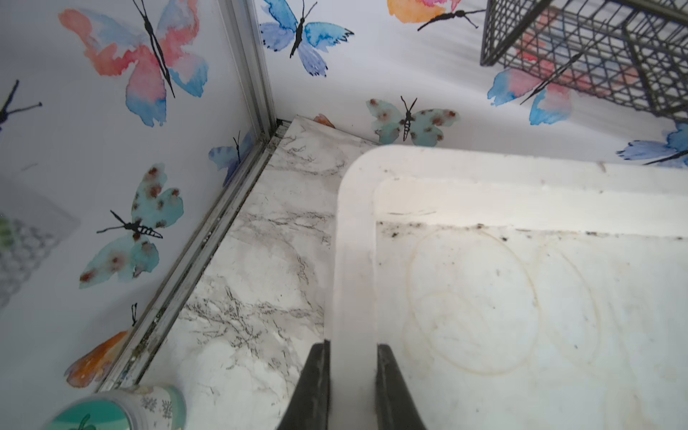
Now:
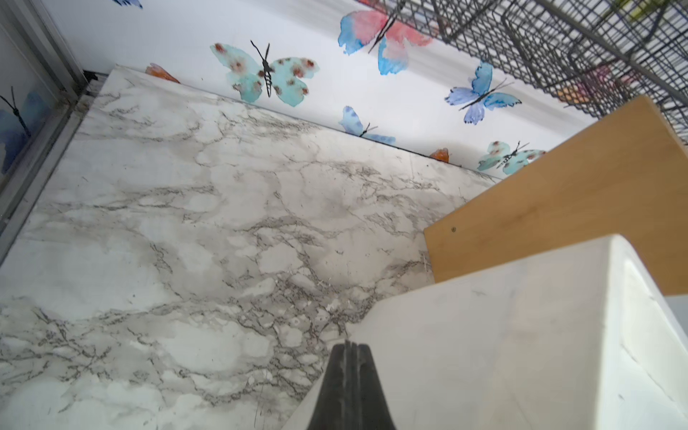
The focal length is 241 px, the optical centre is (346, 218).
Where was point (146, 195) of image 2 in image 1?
[300, 216]
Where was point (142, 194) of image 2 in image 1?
[298, 215]
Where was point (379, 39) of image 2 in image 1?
[537, 91]
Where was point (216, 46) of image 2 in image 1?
[371, 101]
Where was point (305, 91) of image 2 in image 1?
[440, 137]
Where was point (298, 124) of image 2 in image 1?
hidden
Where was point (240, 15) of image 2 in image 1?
[397, 77]
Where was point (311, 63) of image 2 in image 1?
[452, 114]
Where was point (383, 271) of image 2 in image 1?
hidden
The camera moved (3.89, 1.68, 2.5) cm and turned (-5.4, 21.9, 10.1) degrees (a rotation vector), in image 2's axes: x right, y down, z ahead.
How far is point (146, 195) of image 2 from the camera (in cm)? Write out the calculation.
Same point in image 1: (300, 216)
Lens distortion: small
With the camera's turn undone = (300, 216) rotated by (5.4, -21.9, -10.1) degrees = (190, 209)
Parallax in x = 190 − 146 = 44 px
Pixels from centre = 190 − 346 = -156 px
Depth = (focal length × move right − pixels from centre × move ahead) ÷ parallax = (241 × 3.89 − (-156) × 2.5) ÷ 44 = (937.49 − (-390)) ÷ 44 = 1327.49 ÷ 44 = 30.2 cm
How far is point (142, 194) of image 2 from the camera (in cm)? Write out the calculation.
Same point in image 1: (298, 215)
Lens distortion: small
With the camera's turn undone = (298, 215) rotated by (5.4, -21.9, -10.1) degrees = (187, 209)
Parallax in x = 187 − 142 = 45 px
Pixels from centre = 187 − 346 = -159 px
Depth = (focal length × move right − pixels from centre × move ahead) ÷ parallax = (241 × 3.89 − (-159) × 2.5) ÷ 45 = (937.49 − (-397.5)) ÷ 45 = 1334.99 ÷ 45 = 29.7 cm
